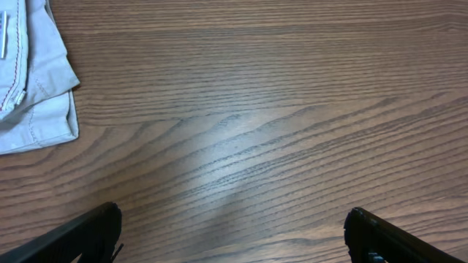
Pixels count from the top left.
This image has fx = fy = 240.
The sideways and vertical offset from the gripper's axis to the light blue garment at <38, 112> is 16 cm to the left and 0 cm up.
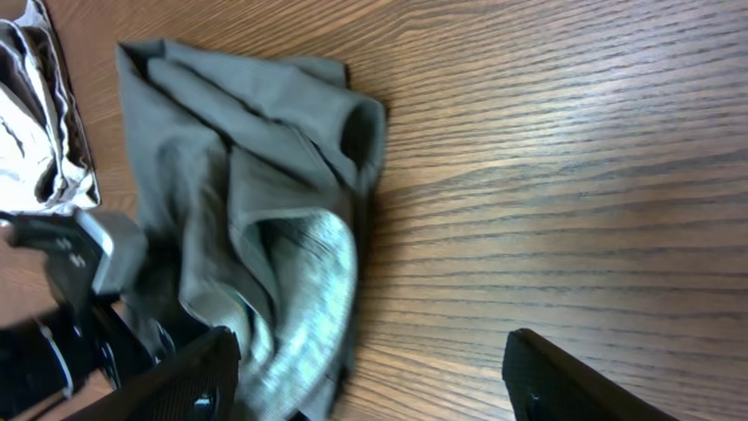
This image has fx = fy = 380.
The sideways and vertical offset from the gripper's axis to the grey cloth at <255, 139> is 8 cm to the left and 1 cm up.
